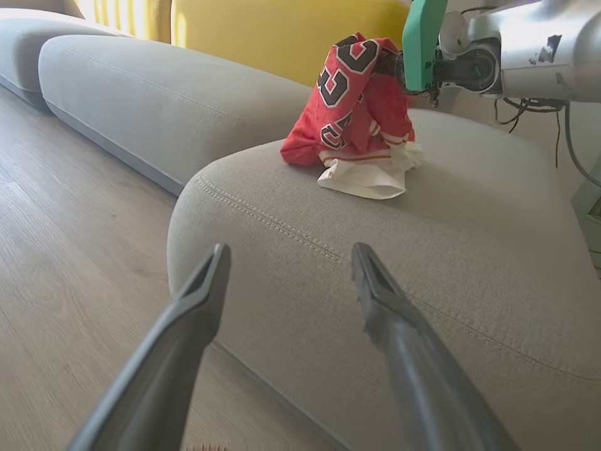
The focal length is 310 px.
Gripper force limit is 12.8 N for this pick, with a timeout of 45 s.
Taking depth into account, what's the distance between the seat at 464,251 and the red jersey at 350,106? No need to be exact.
My estimate is 8 in.

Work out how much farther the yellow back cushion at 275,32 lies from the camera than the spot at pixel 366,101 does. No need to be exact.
Depth difference is 31 in.

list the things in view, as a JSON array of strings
["grey sofa", "yellow cushions", "red jersey", "white cloth or paper", "robot arm", "gripper fingers", "wood-look floor", "cables"]

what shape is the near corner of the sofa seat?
It's rounded, curving smoothly with no sharp corner.

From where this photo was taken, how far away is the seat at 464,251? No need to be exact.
About 13 in.

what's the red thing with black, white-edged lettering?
It looks like a red sports jersey, bunched up.

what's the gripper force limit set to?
12.8 N

